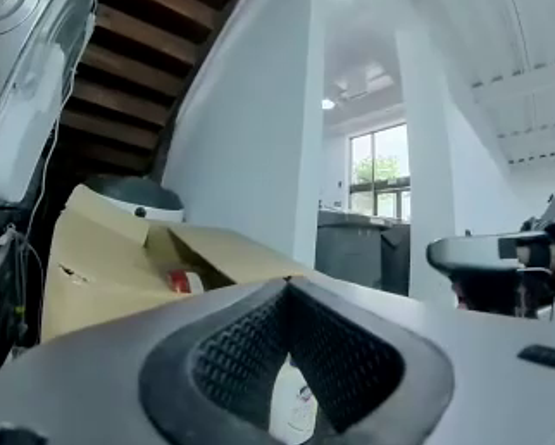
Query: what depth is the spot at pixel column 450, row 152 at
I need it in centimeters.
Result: Approximately 117.4 cm
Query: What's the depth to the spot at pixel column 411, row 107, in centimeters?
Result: Approximately 134.8 cm
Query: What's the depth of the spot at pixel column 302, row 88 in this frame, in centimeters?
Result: Approximately 84.2 cm
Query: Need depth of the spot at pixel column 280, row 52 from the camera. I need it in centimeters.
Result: Approximately 98.2 cm
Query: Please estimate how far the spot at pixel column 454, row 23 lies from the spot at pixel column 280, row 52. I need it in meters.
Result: Approximately 1.741 m
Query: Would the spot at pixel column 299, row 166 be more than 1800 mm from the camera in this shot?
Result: No
